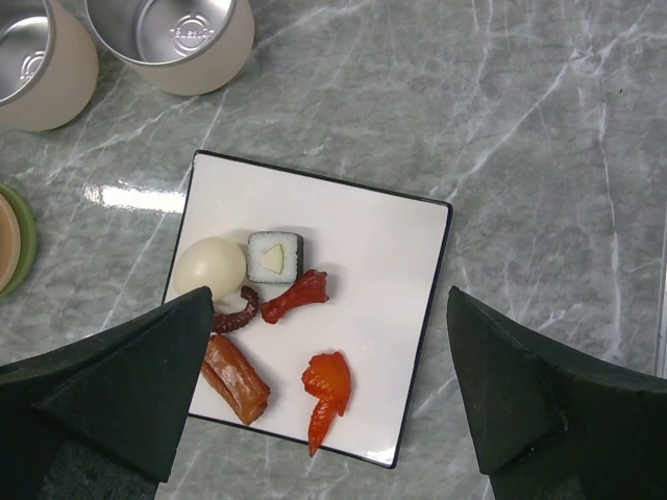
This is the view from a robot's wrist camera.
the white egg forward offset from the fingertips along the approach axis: 10.6cm.
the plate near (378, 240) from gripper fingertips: 19.0cm.
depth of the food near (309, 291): 32.3cm.
